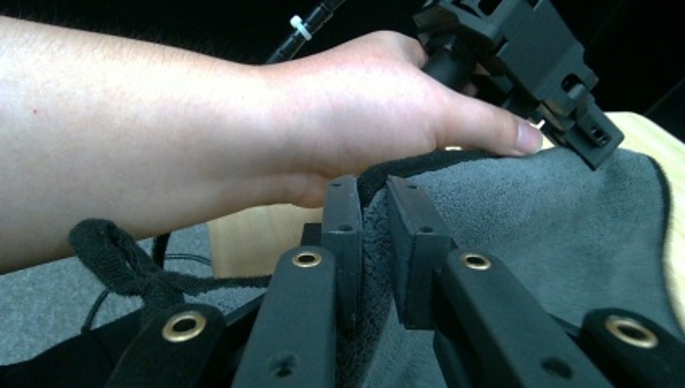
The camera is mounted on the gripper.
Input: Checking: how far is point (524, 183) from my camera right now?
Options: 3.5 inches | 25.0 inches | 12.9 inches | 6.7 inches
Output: 6.7 inches
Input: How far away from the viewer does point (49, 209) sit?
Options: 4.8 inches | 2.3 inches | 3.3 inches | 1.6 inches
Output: 4.8 inches
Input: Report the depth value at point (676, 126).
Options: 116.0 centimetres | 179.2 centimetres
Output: 116.0 centimetres
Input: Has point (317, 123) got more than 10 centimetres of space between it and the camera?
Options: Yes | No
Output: Yes
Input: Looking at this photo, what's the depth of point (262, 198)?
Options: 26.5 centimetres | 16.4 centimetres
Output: 16.4 centimetres
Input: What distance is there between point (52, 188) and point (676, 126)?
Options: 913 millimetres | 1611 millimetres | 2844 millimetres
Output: 1611 millimetres
